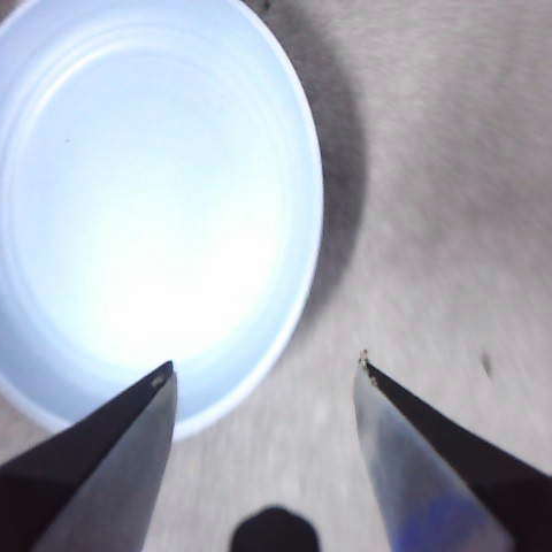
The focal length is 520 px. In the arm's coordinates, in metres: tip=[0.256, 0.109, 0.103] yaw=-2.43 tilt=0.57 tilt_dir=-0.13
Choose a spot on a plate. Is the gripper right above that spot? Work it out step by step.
Plate: pixel (131, 189)
Spot straight below the gripper: (357, 358)
Offset right in the image ≈ -0.108 m
Offset up in the image ≈ 0.075 m
Image right, in the arm's axes = (cos(yaw), sin(yaw)) = (cos(-2.43), sin(-2.43)) = (-0.757, -0.653)
Image up, in the arm's axes = (-sin(yaw), cos(yaw)) = (0.653, -0.757)
Move = offset right × image right + offset up × image up = -0.108 × (-0.757, -0.653) + 0.075 × (0.653, -0.757) = (0.131, 0.014) m
New position = tip + move = (0.256, 0.109) + (0.131, 0.014) = (0.387, 0.123) m
Distance to move = √(0.131² + 0.014²) = 0.132 m
Lined up (within 0.02 m)? 0.132 ≥ 0.02, so no
